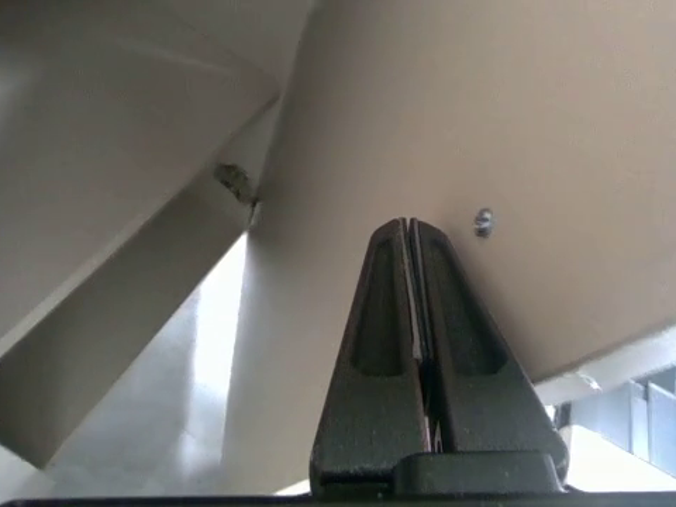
In three-dimensional space, how far apart are the spot at [221, 386] and the spot at [65, 476] in centimetres? 23.0
In three-dimensional space, how far apart are the spot at [140, 428] and the spot at [93, 440] in centimetres? 5.9
In three-dimensional space, how far apart are the spot at [216, 410] and the spot at [82, 445] in centimetres? 18.1
Estimate depth: the spot at [65, 476]. Give it in centimetres. 63.1
Quick one: depth of the spot at [140, 428] in centimetres? 68.7
Is the spot at [93, 440] at less than 140cm from the camera? Write 1 for yes and 0 for no. 1
